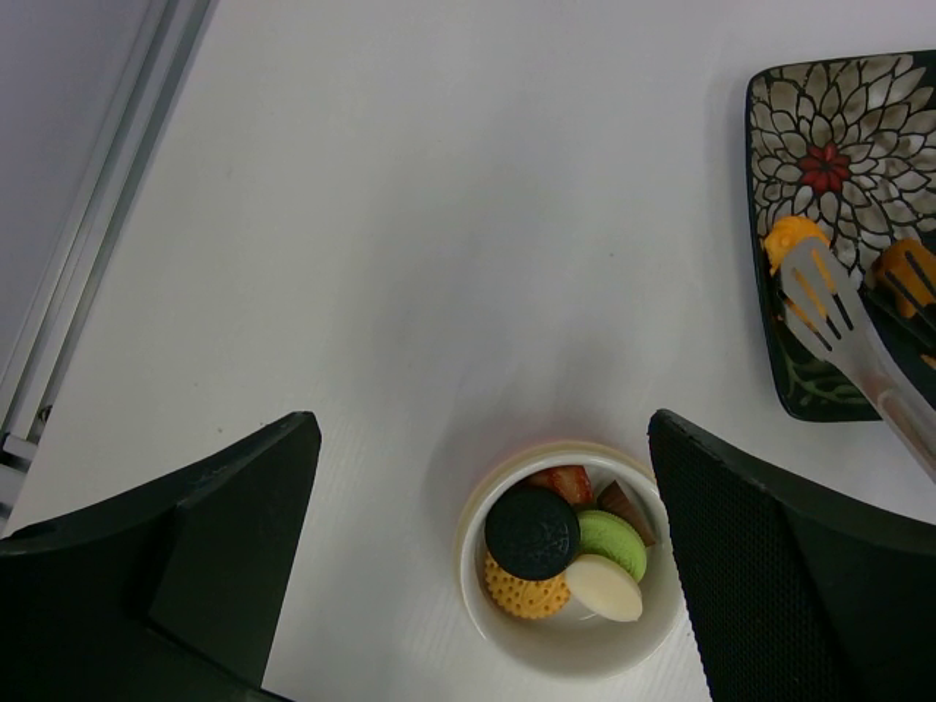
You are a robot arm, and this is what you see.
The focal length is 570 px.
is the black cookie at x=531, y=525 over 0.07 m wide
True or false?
False.
